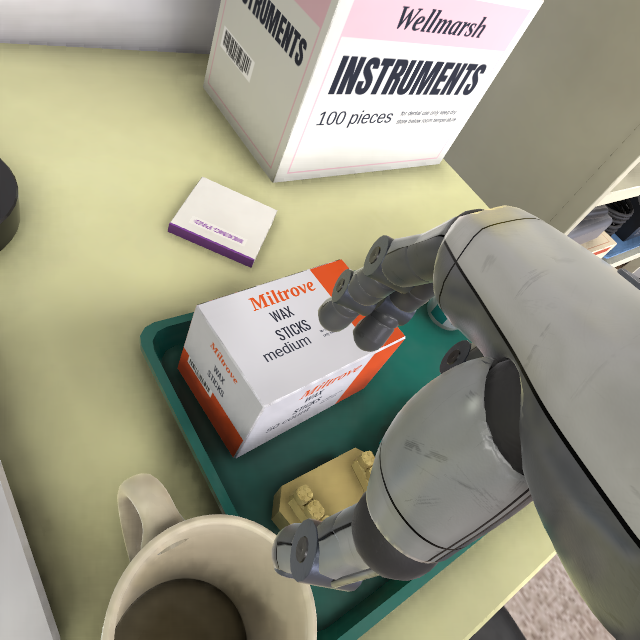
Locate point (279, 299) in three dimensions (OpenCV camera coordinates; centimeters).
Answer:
(-2.6, -1.3, 33.2)

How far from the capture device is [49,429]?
307mm

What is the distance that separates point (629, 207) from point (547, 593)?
0.974 m

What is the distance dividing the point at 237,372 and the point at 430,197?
0.410 meters

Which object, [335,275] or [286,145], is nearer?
[335,275]

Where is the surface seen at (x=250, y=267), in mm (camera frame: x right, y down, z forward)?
(-59, -44, 443)

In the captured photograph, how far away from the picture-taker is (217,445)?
1.099 ft

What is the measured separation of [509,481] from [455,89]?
21.98 inches

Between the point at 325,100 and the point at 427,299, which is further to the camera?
the point at 325,100

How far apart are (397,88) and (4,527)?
47.6 centimetres

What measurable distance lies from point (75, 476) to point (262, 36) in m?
0.402

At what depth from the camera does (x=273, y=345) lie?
12.15 inches

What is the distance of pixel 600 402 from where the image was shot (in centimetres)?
7.5

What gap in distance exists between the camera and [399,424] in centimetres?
10.9

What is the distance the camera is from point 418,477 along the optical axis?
10.2cm

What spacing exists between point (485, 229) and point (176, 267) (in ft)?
1.085

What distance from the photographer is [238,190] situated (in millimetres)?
499

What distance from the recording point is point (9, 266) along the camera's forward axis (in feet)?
1.187

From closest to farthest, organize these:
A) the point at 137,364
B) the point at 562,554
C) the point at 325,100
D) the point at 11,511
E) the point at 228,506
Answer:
1. the point at 562,554
2. the point at 11,511
3. the point at 228,506
4. the point at 137,364
5. the point at 325,100

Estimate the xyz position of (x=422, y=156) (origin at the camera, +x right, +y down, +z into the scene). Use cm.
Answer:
(12.5, -19.9, 63.7)

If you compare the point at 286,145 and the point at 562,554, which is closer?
the point at 562,554

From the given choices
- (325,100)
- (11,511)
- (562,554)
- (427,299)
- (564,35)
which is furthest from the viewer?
(564,35)

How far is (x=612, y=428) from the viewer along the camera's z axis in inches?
2.86
